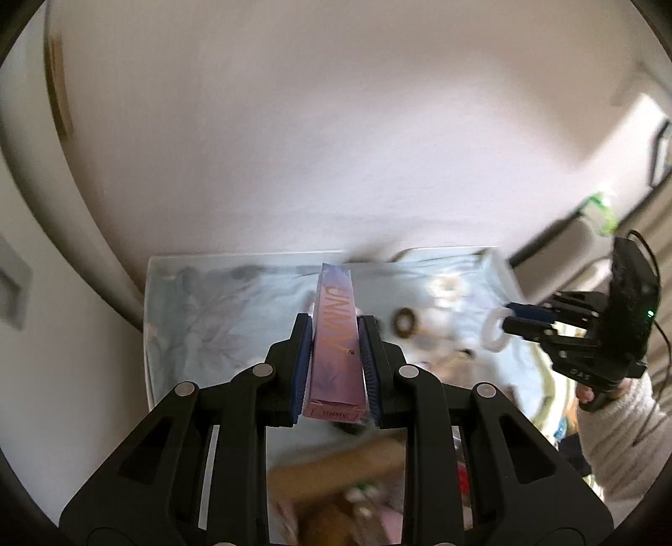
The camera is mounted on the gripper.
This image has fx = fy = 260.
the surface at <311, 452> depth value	25.9 cm
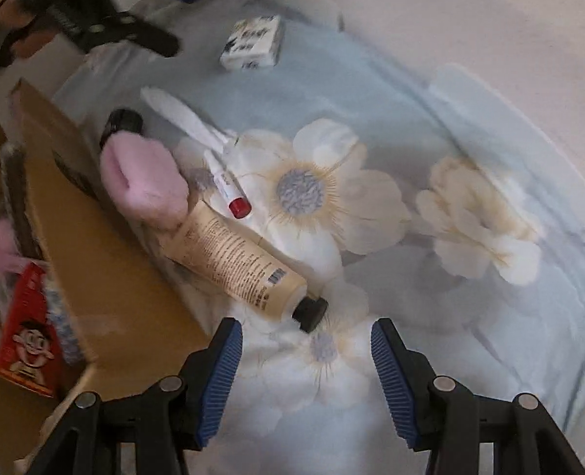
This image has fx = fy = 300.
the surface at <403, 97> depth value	20.4 cm
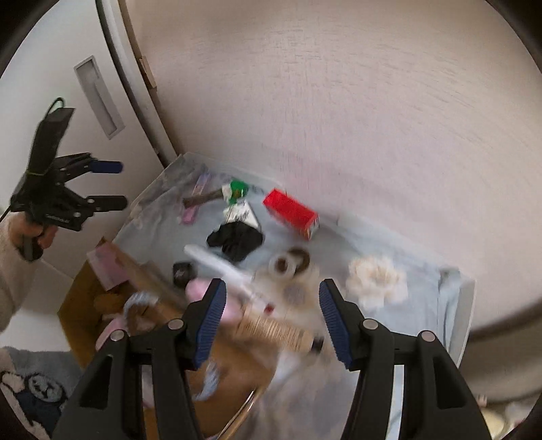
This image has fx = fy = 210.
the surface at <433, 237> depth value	21.4 cm
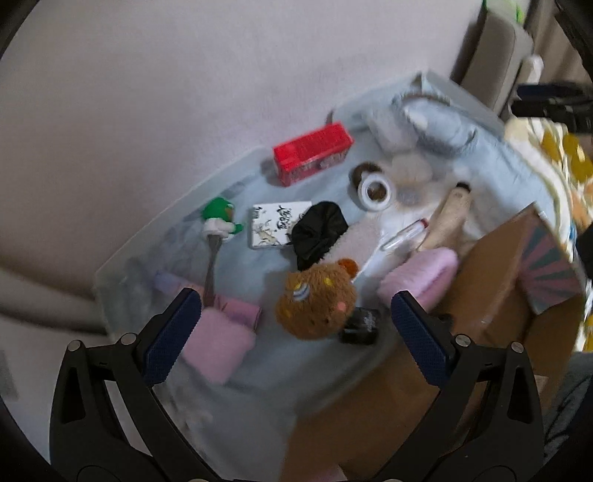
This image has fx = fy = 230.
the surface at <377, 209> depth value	25.3 cm
